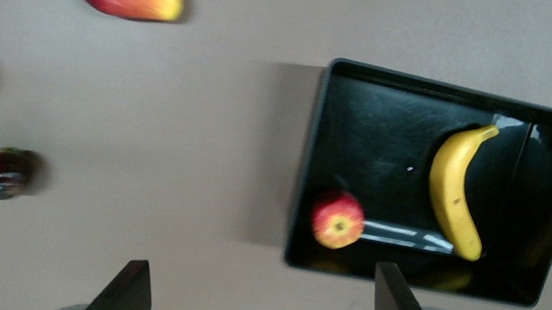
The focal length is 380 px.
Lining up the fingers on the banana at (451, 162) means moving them 222 mm to the right and 2 mm up.
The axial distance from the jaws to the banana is 327 mm.
